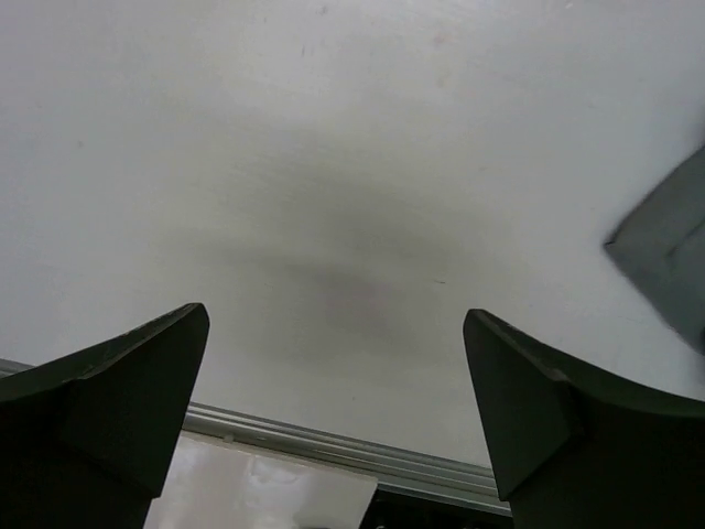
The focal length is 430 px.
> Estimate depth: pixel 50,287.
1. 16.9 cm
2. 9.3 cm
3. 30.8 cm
3.
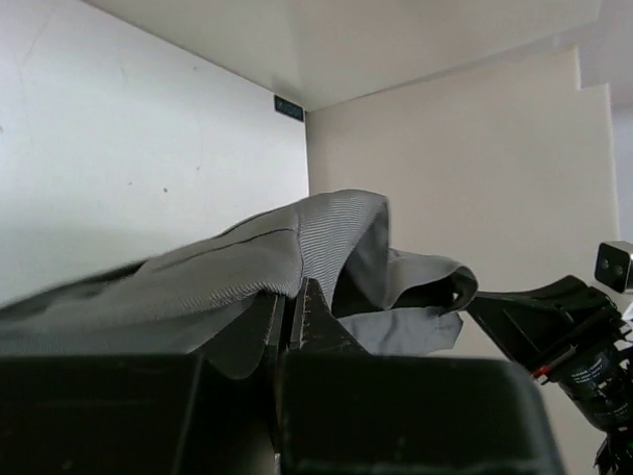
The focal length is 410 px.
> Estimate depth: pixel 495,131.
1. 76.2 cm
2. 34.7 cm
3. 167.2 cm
1.
